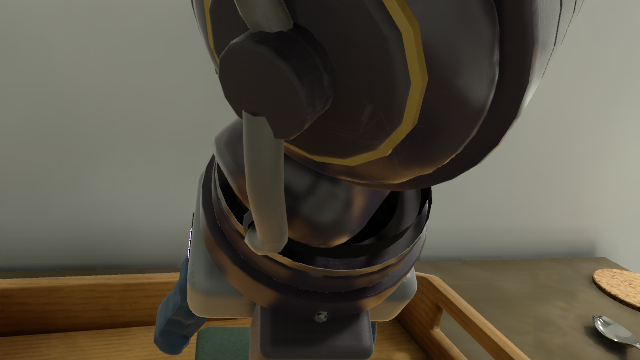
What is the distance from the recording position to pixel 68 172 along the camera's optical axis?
395 mm

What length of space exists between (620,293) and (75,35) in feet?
1.85

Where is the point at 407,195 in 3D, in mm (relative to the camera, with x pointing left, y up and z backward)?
(-26, -5, -144)

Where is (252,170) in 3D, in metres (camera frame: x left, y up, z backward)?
(0.010, 0.001, -0.074)

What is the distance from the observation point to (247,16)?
0.206 feet

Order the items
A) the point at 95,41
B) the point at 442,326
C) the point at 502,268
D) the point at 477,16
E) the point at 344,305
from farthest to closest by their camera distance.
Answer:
the point at 502,268, the point at 442,326, the point at 95,41, the point at 344,305, the point at 477,16

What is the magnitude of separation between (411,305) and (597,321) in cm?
19.9

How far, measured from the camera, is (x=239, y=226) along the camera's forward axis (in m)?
0.12

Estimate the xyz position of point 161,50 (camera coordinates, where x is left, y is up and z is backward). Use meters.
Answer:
(0.127, 0.103, -0.388)

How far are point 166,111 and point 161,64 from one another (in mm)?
38

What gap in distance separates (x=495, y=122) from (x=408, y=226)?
5.7cm

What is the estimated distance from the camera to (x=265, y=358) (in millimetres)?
129

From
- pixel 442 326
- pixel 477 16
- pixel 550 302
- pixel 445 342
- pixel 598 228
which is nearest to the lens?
pixel 477 16

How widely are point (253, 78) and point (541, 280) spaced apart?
536 mm

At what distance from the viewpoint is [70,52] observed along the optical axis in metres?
0.37

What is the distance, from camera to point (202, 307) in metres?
0.15

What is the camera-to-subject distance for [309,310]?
0.13 m

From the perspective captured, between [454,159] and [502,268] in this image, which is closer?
[454,159]

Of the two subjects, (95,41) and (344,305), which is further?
(95,41)

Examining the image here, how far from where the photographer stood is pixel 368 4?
0.06 metres

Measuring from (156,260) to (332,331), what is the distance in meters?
0.35

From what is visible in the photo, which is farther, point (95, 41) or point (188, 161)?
point (188, 161)

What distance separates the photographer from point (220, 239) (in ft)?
0.43
